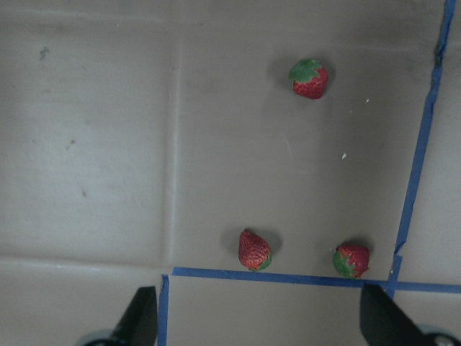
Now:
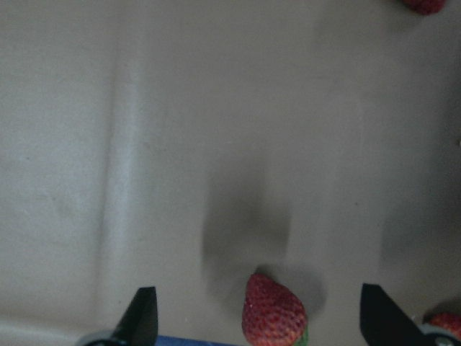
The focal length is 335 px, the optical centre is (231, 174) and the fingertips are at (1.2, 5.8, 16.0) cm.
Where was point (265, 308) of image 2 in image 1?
[248, 246]
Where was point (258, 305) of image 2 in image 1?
[245, 244]
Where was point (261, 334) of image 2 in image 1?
[247, 258]
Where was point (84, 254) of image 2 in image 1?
[154, 228]
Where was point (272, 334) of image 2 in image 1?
[252, 257]
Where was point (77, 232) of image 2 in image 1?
[150, 217]
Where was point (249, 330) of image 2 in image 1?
[241, 257]
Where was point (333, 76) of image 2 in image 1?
[273, 130]
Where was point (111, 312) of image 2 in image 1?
[170, 258]
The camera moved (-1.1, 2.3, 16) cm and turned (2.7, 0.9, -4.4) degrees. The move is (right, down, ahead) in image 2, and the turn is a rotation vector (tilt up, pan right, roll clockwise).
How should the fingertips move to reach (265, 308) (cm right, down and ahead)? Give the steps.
Same point in image 1: (248, 246)
Lens distortion: small
With the camera's turn undone = (248, 246) rotated by (-2.7, -0.9, 4.4) degrees = (237, 264)
Shift in y = 264 − 308 = -44 px
Pixels from centre = 264 − 174 = 90 px
Depth = (focal length × move down − pixels from centre × move ahead) ÷ shift = (335 × 2.3 − 90 × 16) ÷ (-44) = (770.5 − 1440) ÷ (-44) = -669.5 ÷ (-44) = 15.2 cm
Right of the camera = (x − centre x) × depth ÷ focal length = (265 − 231) × 15.2 ÷ 335 = 1.5 cm
Down from the camera = (y − centre y) × depth ÷ focal length = (308 − 174) × 15.2 ÷ 335 = 6.1 cm
Offset = (right, down, depth) − fingertips = (1.5, 6.1, 15.2) − (1.2, 5.8, 16.0) = (0.3, 0.3, -0.8) cm
Would closing now pinch that exact spot? yes
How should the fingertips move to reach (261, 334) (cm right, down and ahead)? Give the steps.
Same point in image 1: (247, 258)
Lens distortion: small
With the camera's turn undone = (247, 258) rotated by (-2.7, -0.9, 4.4) degrees = (235, 276)
Shift in y = 276 − 334 = -58 px
Pixels from centre = 276 − 174 = 102 px
Depth = (focal length × move down − pixels from centre × move ahead) ÷ shift = (335 × 2.3 − 102 × 16) ÷ (-58) = (770.5 − 1632) ÷ (-58) = -861.5 ÷ (-58) = 14.9 cm
Right of the camera = (x − centre x) × depth ÷ focal length = (261 − 231) × 14.9 ÷ 335 = 1.3 cm
Down from the camera = (y − centre y) × depth ÷ focal length = (334 − 174) × 14.9 ÷ 335 = 7.1 cm
Offset = (right, down, depth) − fingertips = (1.3, 7.1, 14.9) − (1.2, 5.8, 16.0) = (0.1, 1.3, -1.1) cm
Would closing now pinch that exact spot? maybe
